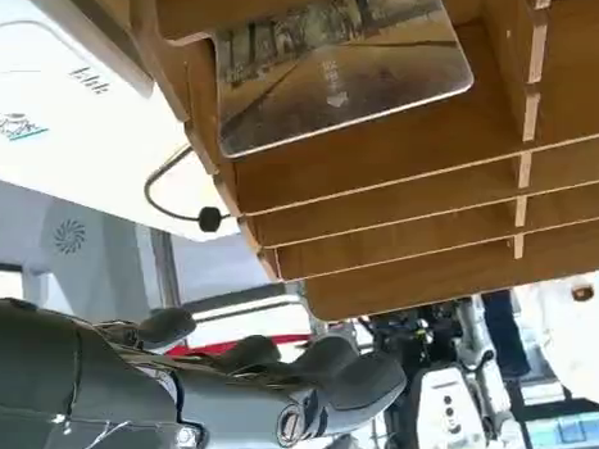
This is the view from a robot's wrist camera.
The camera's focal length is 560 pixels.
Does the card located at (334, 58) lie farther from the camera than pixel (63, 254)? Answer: No
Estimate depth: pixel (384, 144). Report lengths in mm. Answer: 205 mm
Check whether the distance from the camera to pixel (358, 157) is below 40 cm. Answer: Yes
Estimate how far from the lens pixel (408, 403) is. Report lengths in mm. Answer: 2068 mm
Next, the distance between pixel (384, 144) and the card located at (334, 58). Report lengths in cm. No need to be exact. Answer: 8 cm
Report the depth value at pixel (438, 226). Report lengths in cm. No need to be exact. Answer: 24 cm
